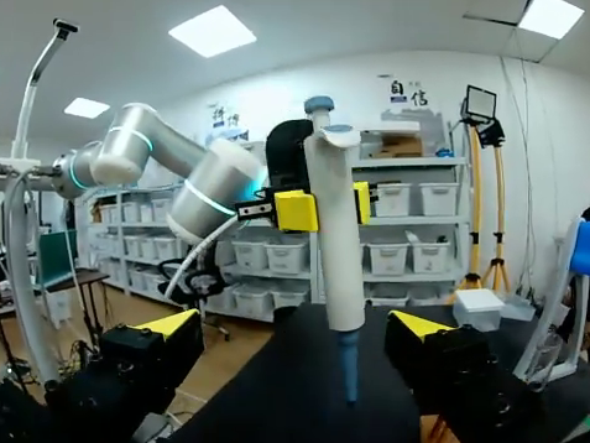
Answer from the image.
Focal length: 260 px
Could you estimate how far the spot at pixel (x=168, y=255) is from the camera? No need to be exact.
Roughly 2.5 m.

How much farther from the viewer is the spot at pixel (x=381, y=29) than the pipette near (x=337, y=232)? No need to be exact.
1.6 m.

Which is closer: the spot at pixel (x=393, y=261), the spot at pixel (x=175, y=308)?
Pretty sure it's the spot at pixel (x=393, y=261).

